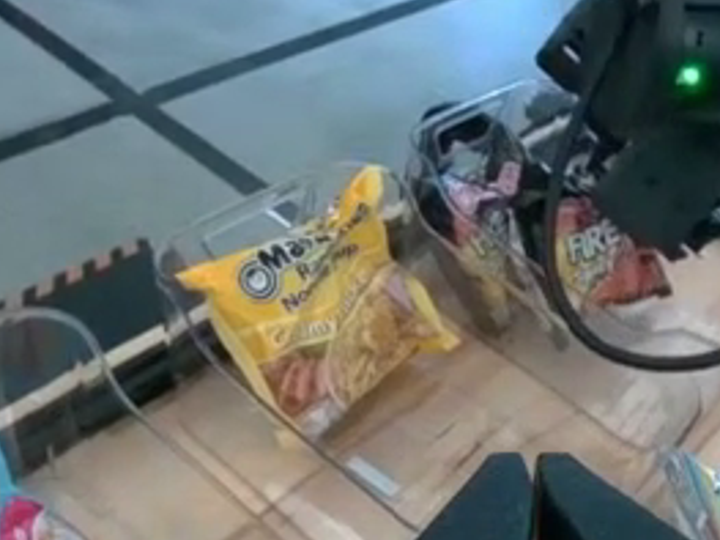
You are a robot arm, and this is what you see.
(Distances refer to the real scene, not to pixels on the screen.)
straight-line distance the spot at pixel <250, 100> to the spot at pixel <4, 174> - 0.6 m
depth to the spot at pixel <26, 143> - 1.9 m
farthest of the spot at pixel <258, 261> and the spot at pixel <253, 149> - the spot at pixel <253, 149>
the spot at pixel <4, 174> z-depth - 1.8 m
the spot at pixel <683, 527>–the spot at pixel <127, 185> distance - 1.5 m
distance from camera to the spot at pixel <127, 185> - 1.8 m
